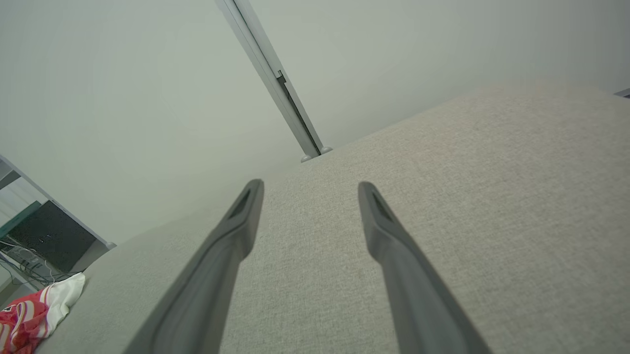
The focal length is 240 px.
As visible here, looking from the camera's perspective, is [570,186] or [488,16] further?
[488,16]

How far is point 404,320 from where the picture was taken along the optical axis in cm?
6.3

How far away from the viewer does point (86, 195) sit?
87.6 centimetres

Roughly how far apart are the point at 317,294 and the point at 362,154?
22.8 cm

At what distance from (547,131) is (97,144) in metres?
1.081

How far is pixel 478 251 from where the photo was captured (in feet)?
0.606

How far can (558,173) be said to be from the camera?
20.4cm

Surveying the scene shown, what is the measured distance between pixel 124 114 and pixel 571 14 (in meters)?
1.211

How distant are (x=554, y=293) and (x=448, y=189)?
11.8 cm

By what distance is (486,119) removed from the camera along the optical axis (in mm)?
310

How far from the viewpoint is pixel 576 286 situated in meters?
0.142

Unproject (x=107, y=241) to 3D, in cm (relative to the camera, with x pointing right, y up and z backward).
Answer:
(-88.9, -29.2, -101.3)

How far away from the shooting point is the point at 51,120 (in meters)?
0.719

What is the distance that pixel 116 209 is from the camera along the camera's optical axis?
0.908 m

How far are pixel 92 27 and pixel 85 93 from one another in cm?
19.2

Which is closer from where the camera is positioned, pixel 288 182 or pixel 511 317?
pixel 511 317

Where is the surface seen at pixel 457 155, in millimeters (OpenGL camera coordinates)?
(167, 22, -277)

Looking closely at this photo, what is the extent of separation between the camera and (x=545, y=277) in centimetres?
15.3

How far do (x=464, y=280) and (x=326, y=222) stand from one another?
0.146m

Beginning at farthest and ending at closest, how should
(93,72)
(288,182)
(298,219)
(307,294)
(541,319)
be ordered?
(93,72) > (288,182) > (298,219) > (307,294) > (541,319)

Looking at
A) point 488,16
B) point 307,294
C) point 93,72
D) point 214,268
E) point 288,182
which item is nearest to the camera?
point 214,268

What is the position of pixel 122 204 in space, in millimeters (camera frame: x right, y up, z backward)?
(-719, -114, -894)

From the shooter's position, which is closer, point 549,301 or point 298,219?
point 549,301
